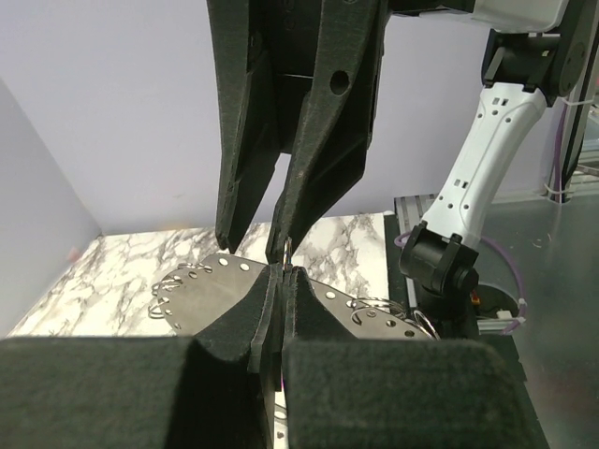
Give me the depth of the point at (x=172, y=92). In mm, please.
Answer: 703
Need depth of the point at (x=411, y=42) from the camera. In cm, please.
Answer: 60.5
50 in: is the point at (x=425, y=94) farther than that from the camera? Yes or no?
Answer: no
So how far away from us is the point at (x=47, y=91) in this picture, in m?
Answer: 0.729
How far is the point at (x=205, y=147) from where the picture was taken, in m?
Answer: 0.771
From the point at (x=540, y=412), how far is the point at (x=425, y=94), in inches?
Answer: 20.2
